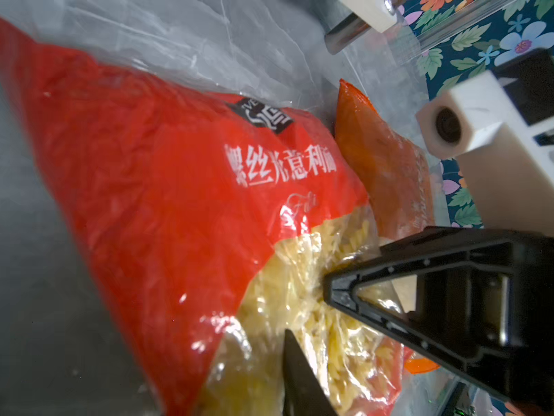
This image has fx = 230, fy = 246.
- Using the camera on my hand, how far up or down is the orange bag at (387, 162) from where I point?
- 2.3 cm up
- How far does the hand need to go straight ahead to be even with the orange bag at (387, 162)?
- 16.7 cm
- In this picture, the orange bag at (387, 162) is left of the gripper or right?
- Right
